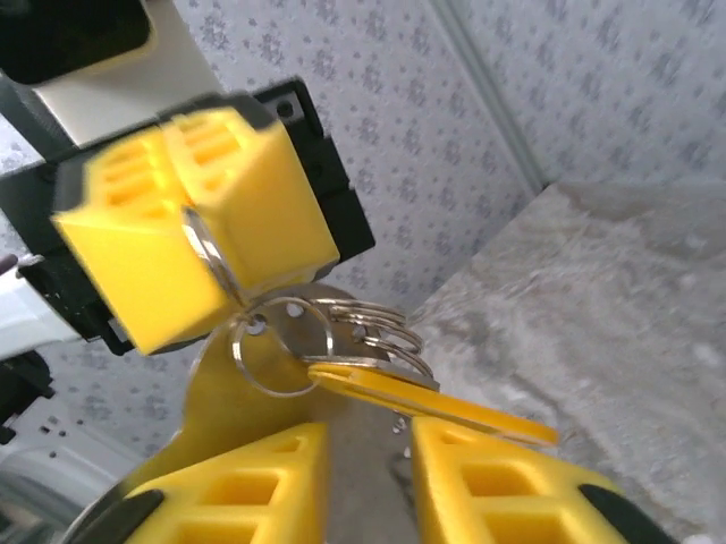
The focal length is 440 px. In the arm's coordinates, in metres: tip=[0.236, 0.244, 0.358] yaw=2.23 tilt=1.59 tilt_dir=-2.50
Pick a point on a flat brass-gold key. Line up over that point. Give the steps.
Flat brass-gold key: at (431, 399)
Spot straight below the gripper: (369, 440)
Error right in the picture ≈ 0.018 m
Error up in the picture ≈ -0.003 m
Picture right, in the arm's axes = (cos(yaw), sin(yaw)) = (cos(2.23), sin(2.23)) = (-0.612, 0.790)
Picture up, in the arm's axes = (-sin(yaw), cos(yaw)) = (-0.790, -0.612)
Move = error right · picture right + error up · picture up = 0.018 · (-0.612, 0.790) + (-0.003) · (-0.790, -0.612) = (-0.009, 0.016) m
Target = tip + move = (0.236, 0.244) + (-0.009, 0.016) = (0.227, 0.260) m
Distance to move = √((-0.009)² + 0.016²) = 0.018 m
Already lined up (within 0.02 m)? 0.018 < 0.02, so yes
